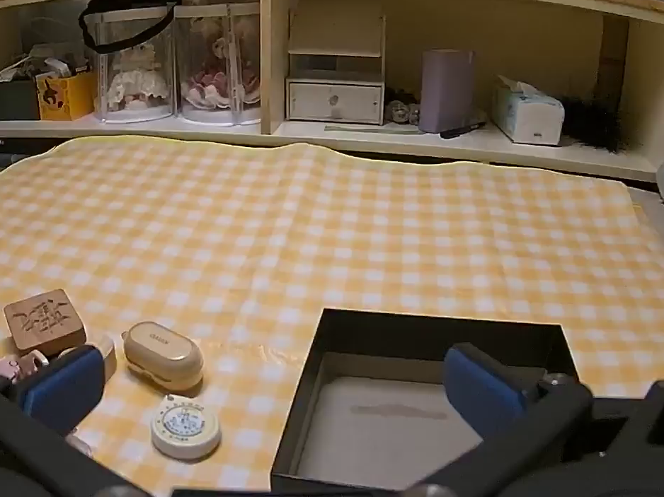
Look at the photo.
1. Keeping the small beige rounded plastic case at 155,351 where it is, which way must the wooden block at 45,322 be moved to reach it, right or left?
right
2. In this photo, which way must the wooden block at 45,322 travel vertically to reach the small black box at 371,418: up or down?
down
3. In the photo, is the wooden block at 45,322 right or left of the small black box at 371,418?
left
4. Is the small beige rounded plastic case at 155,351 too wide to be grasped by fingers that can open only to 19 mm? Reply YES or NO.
YES
